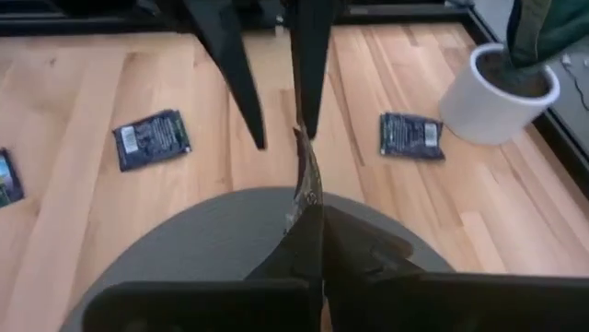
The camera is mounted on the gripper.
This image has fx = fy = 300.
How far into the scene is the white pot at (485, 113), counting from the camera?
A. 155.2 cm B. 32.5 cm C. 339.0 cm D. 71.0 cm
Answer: B
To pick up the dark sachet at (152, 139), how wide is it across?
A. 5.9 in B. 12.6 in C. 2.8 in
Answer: C
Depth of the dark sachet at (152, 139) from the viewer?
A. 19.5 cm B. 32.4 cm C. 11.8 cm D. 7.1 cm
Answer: B
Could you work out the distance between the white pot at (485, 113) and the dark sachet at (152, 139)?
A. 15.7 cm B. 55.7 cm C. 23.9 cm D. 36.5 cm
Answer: D
